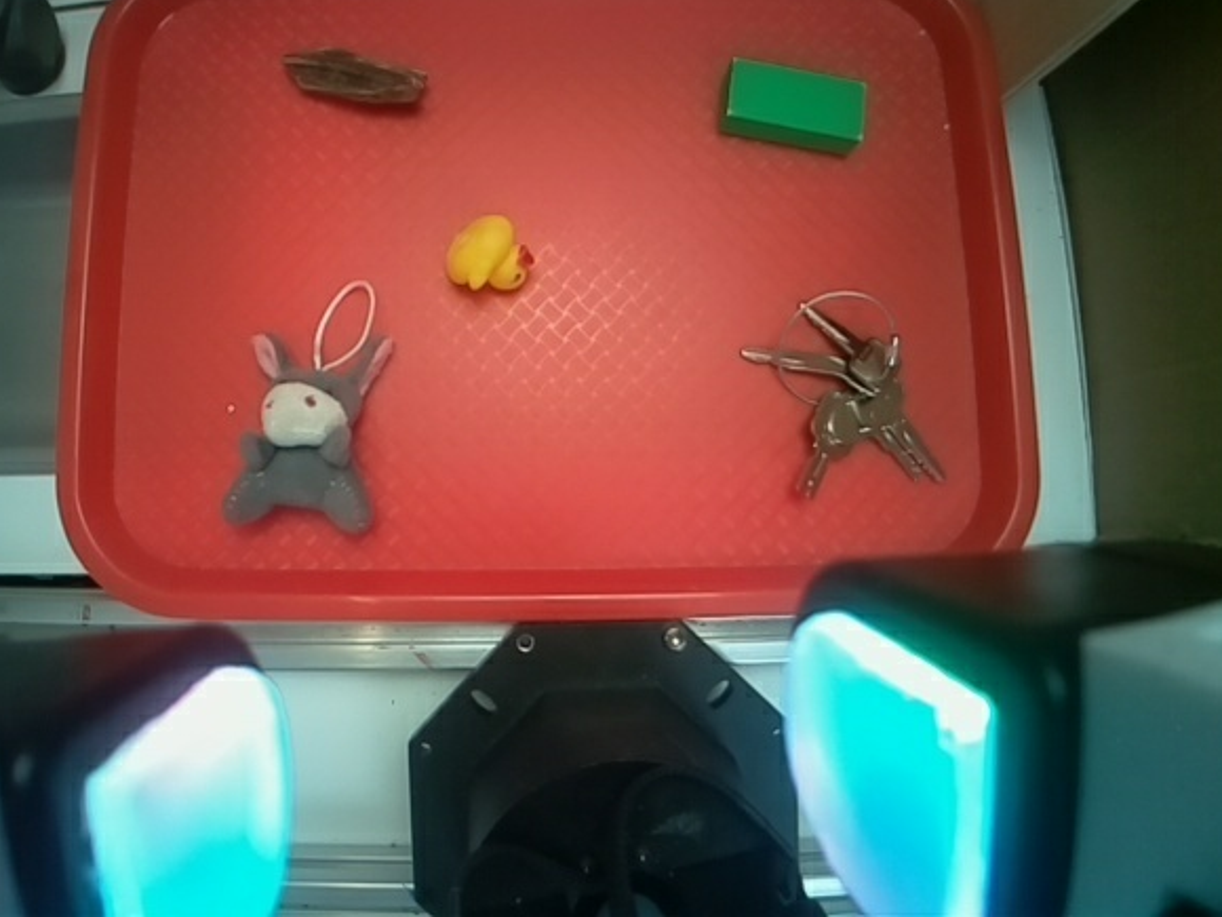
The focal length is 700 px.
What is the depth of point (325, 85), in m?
0.297
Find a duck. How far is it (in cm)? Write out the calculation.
Position in the image: (485, 254)
Endpoints: (447, 254), (529, 254)
Size in the image = 529 − 447 = 82 px
True size ≈ 3.3 cm
Depth = focal length × true size ÷ size in the image = 700 × 3.3 ÷ 82 = 28.2 cm
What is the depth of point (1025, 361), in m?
0.282
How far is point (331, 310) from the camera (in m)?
0.292
